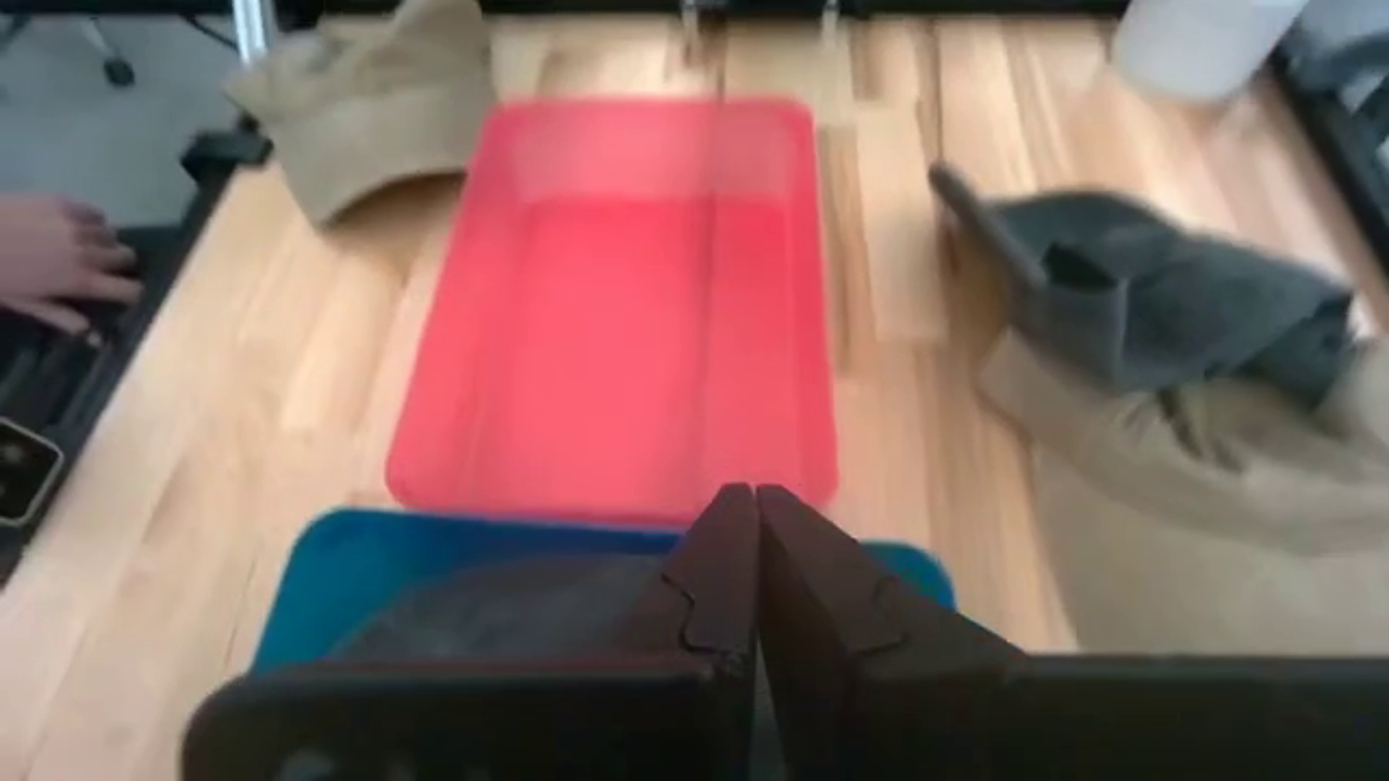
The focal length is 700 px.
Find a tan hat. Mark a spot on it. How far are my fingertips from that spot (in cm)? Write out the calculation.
Where the fingertips would meet: at (756, 514), depth ≈ 10.9 cm
Tan hat: at (370, 105), depth ≈ 44.4 cm
Ahead = object depth - fingertip depth = 44.4 - 10.9 = 33.5 cm
Right of the fingertips ≈ -21.3 cm
Down from the fingertips ≈ -20.3 cm
Total distance = √(ahead² + right² + down²) = √(33.5² + (-21.3)² + (-20.3)²) = 44.6 cm
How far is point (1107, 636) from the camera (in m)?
0.299
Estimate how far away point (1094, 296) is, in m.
0.279
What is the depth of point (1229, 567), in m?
0.284
